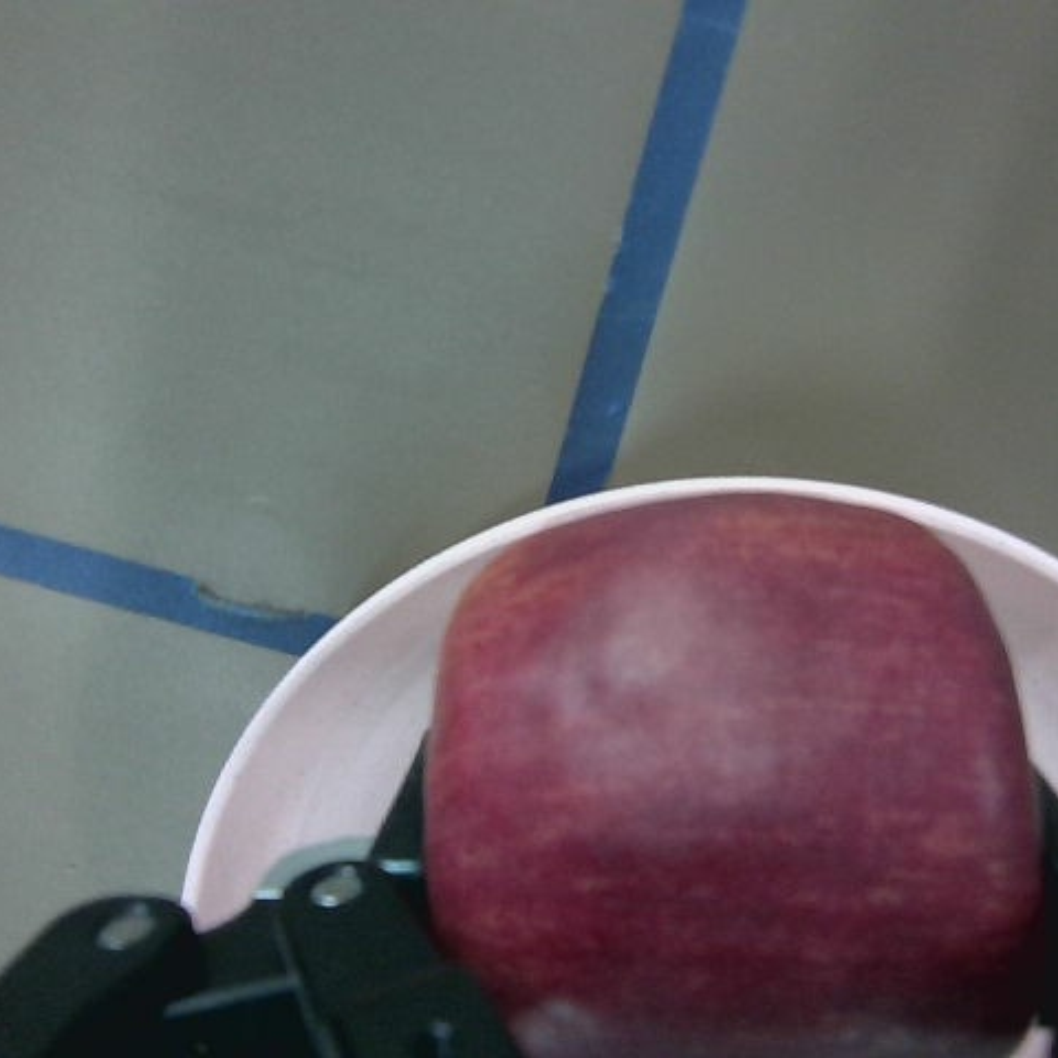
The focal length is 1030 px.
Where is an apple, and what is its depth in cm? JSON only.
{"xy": [732, 803], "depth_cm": 10.6}
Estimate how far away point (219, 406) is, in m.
0.18
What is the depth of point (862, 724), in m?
0.11
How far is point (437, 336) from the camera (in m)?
0.18
